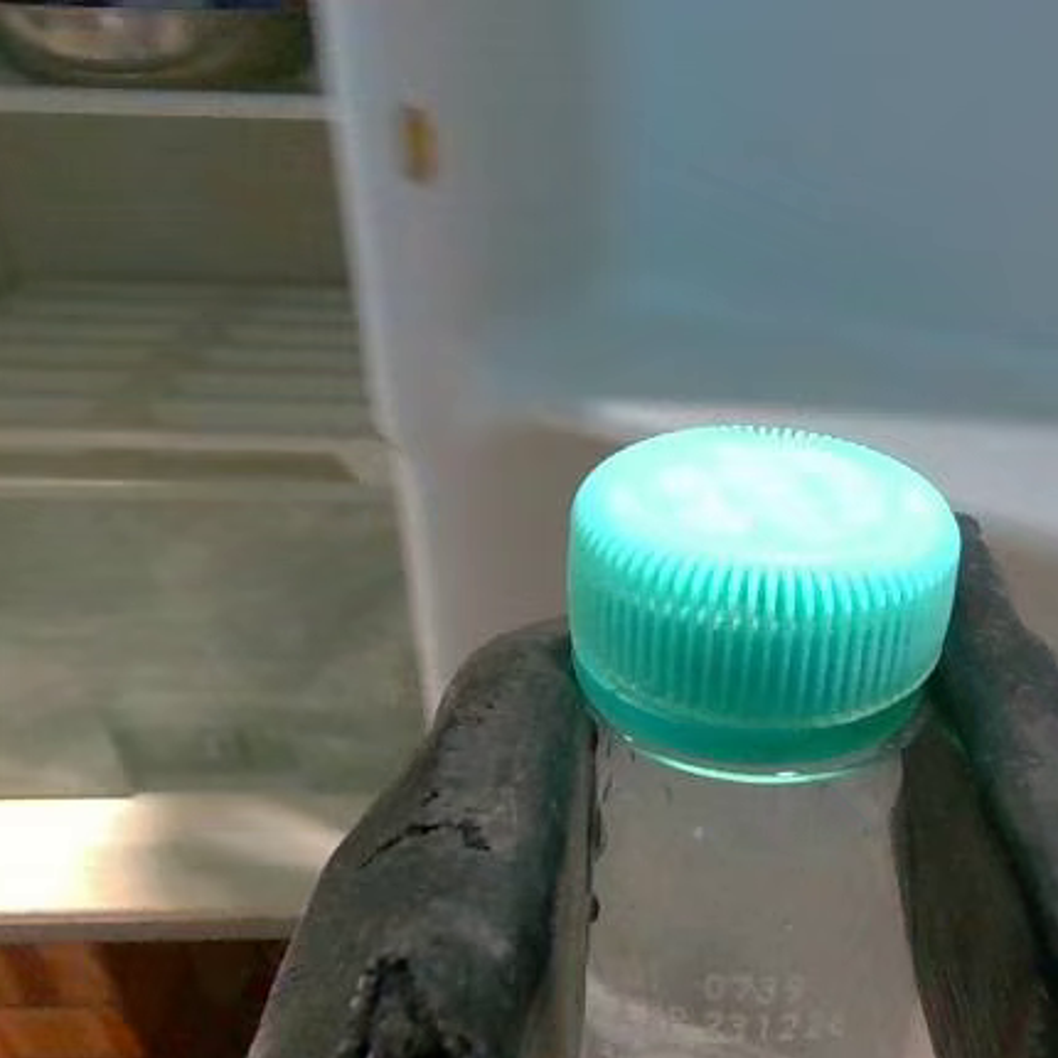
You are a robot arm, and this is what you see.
- will need to grip the teal cap at (763, 572), how wide is it
(Unit: mm)
- The width of the teal cap at (763, 572) is 29 millimetres.
- Please report the distance between the lens and the teal cap at (763, 572). (Unit: mm)
- From the lens, the teal cap at (763, 572) is about 68 millimetres away.
